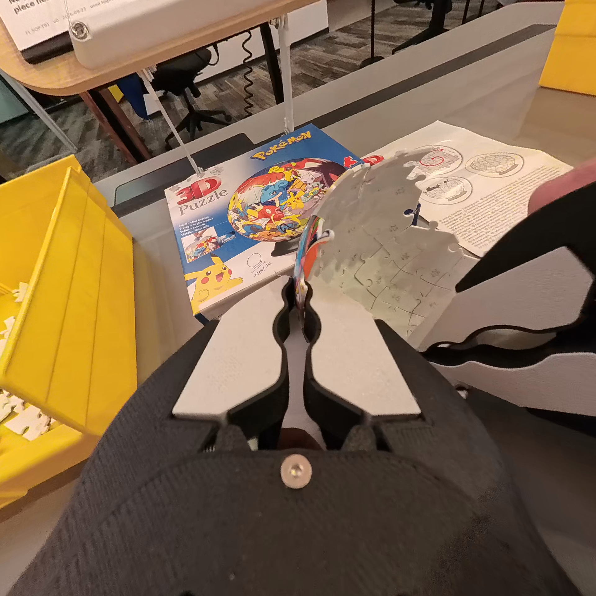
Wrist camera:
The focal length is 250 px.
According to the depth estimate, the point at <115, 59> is 20.1 cm from the camera.
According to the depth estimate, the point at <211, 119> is 221.7 cm from the camera.
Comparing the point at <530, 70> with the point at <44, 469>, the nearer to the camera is the point at <44, 469>.
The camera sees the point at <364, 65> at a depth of 249.8 cm.
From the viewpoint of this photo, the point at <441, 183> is 27.0 cm away.
